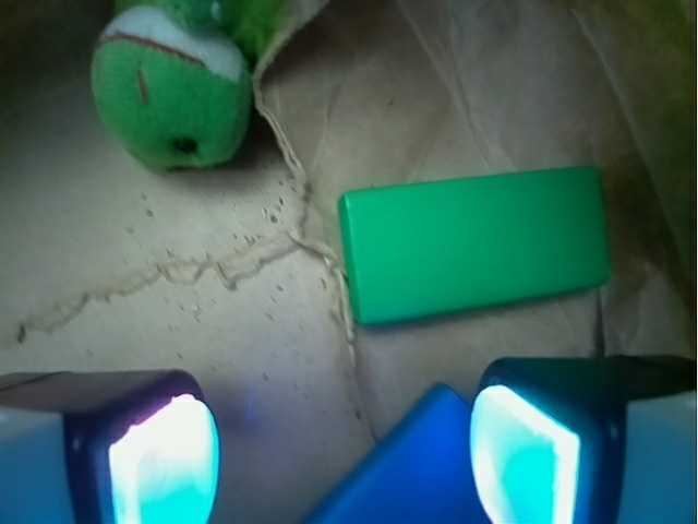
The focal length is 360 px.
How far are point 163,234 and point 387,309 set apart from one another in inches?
2.71

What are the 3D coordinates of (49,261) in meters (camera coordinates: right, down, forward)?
(-0.081, -0.002, 0.098)

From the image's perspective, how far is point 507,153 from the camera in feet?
0.359

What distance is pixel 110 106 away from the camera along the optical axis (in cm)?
7.8

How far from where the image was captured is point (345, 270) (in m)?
0.101

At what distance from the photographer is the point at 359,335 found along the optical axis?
0.101 meters

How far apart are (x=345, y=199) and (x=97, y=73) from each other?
6.3 cm

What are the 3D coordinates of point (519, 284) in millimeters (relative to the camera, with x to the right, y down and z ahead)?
(48, 4, 90)

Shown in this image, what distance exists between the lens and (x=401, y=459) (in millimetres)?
83

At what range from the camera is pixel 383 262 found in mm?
86

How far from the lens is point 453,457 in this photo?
3.29 inches

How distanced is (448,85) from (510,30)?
0.96 inches

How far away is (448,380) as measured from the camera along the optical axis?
10.0 cm

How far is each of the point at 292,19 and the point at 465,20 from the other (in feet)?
0.195

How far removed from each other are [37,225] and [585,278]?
156 millimetres

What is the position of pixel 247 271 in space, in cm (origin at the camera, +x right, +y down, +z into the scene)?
(-2.4, 0.1, 10.4)

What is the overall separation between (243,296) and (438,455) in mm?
66

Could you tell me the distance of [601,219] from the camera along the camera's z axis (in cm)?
9.3
